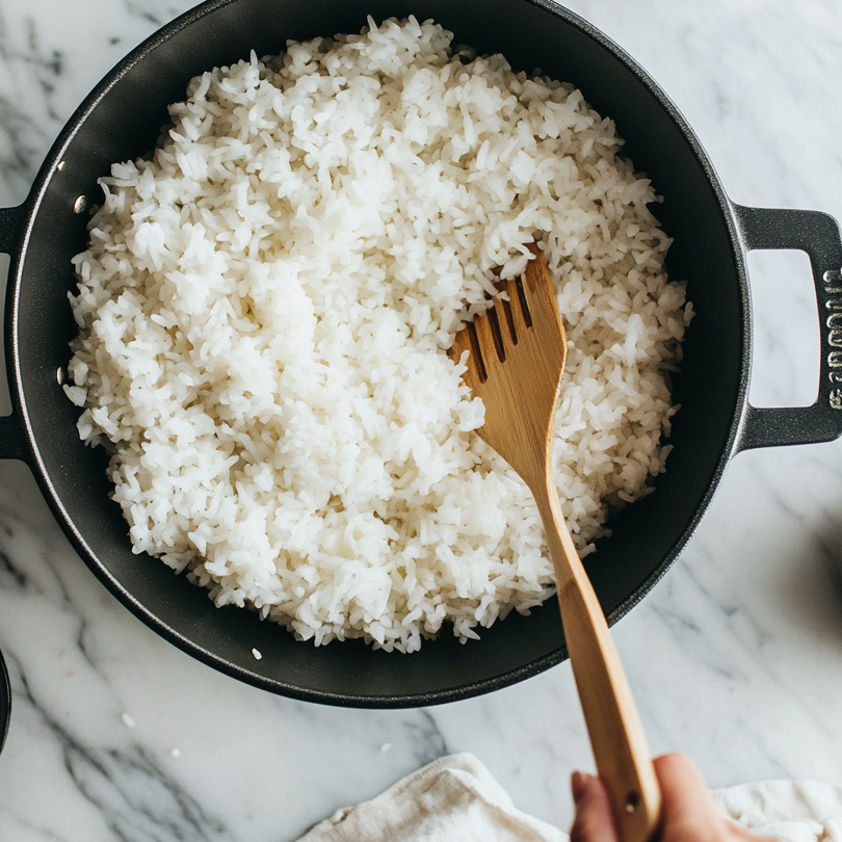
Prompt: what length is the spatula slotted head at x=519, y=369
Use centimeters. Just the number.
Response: 10.0

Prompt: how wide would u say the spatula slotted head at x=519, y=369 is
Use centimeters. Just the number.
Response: 4.6

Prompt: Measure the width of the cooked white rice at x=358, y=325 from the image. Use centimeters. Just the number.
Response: 26.0

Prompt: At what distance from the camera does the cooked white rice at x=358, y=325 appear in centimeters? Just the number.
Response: 62.3

